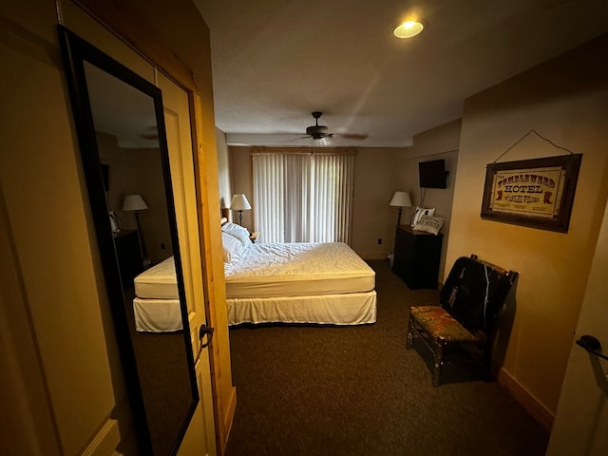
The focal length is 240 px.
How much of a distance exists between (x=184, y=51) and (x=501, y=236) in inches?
99.4

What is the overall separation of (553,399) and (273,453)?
1.95 m

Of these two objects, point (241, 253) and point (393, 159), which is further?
point (393, 159)

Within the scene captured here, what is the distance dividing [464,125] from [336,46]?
164cm

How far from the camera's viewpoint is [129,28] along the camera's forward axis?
2.17 feet

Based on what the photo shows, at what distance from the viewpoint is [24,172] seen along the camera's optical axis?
0.41 metres

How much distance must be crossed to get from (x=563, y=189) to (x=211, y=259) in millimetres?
2238

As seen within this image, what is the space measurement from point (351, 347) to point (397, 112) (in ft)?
8.90

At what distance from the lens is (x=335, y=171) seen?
193 inches

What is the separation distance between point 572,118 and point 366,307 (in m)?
2.29

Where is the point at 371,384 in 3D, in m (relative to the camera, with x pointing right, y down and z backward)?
(0.58, 1.33, -2.05)

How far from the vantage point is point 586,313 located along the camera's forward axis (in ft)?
3.50

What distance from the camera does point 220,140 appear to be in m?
3.93

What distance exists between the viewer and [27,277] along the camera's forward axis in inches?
16.3

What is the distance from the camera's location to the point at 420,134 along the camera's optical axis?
13.4 ft

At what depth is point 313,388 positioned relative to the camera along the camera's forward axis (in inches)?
78.9

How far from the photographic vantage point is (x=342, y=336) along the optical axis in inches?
105

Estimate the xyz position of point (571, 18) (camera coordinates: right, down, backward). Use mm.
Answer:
(1372, -1075, -1232)

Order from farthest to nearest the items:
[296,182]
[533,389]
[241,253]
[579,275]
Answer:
1. [296,182]
2. [241,253]
3. [533,389]
4. [579,275]

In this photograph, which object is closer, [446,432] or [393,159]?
[446,432]

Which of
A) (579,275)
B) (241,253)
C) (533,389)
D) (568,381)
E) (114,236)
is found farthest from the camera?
(241,253)

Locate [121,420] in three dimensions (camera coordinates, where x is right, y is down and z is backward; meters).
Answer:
(-0.49, 0.52, -0.65)

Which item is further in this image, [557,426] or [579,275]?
[579,275]
